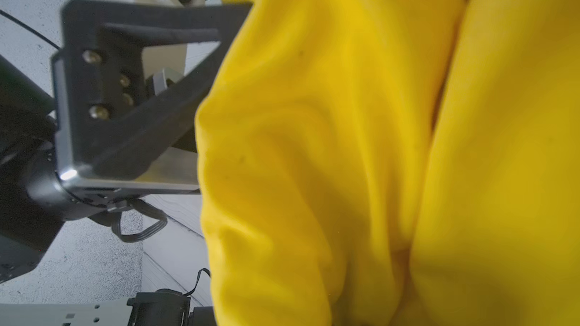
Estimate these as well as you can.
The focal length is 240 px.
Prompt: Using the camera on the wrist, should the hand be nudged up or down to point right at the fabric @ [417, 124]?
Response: up

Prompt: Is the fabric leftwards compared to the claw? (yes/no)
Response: no

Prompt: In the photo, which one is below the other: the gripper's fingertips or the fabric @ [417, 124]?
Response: the gripper's fingertips

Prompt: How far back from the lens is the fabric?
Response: 55 millimeters

